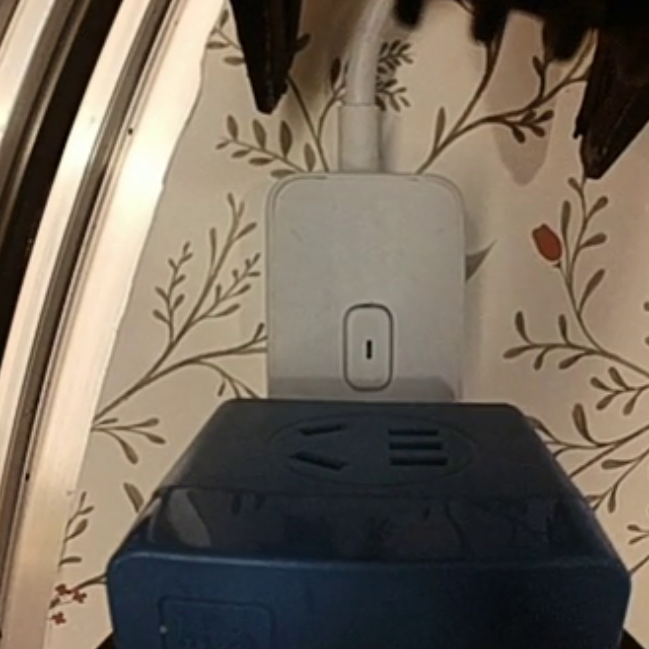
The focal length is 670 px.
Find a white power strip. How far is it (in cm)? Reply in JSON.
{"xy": [363, 247], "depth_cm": 14.5}
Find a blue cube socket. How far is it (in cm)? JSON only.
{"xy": [377, 584], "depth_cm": 6.6}
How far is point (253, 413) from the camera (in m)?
0.114
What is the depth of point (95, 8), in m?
0.169
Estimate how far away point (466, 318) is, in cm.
17.6
